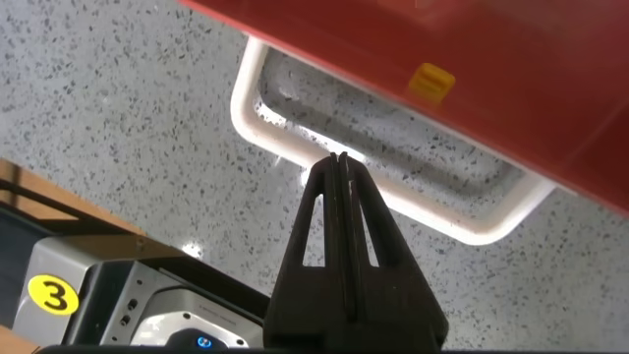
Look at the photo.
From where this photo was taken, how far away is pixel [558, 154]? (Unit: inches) 6.3 in
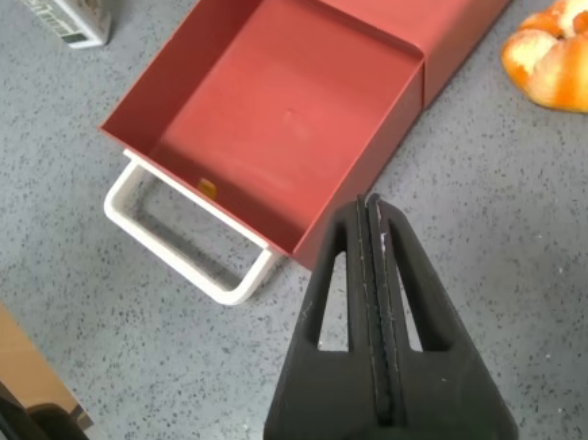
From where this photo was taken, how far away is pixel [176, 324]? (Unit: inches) 13.8 in
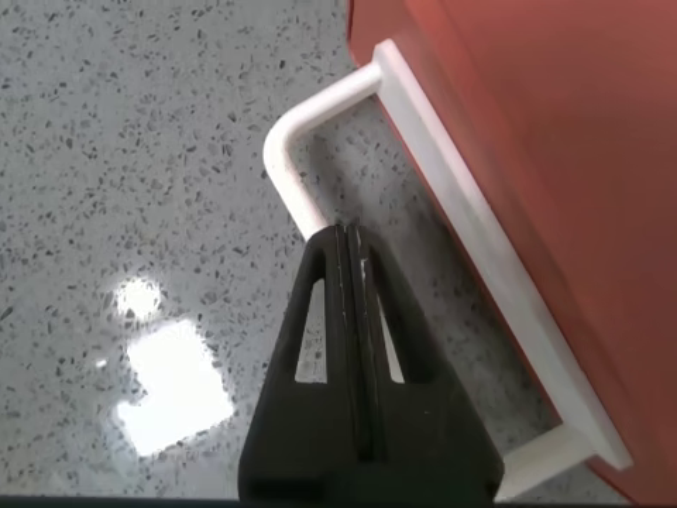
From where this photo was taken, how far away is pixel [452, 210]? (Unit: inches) 6.2 in
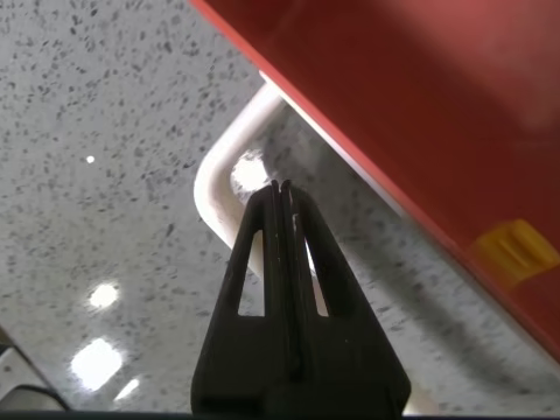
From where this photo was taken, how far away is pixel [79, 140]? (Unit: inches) 7.0 in
